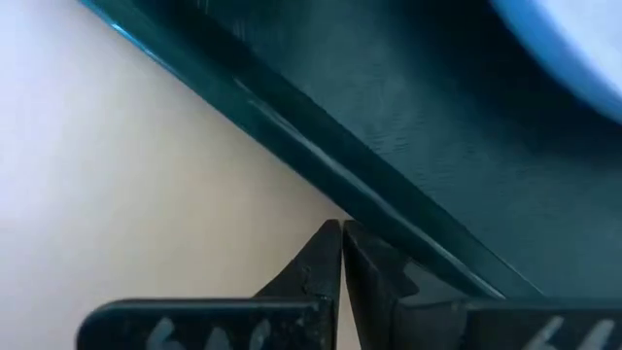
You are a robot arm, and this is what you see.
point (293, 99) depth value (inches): 4
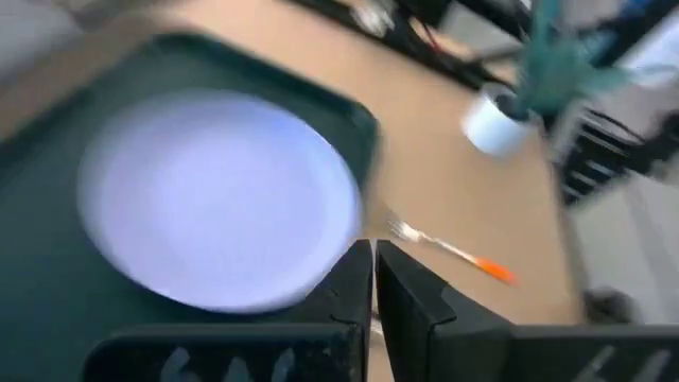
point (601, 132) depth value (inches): 31
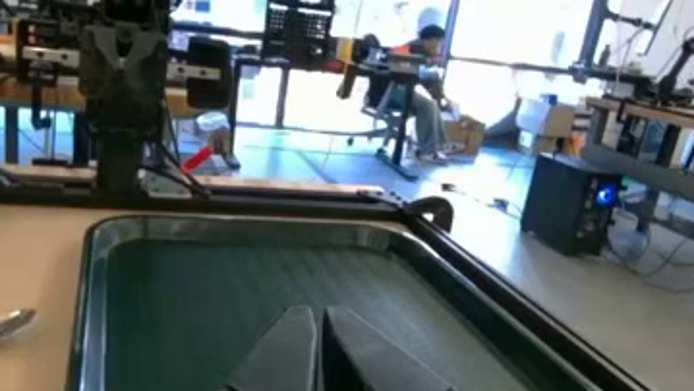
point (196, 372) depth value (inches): 17
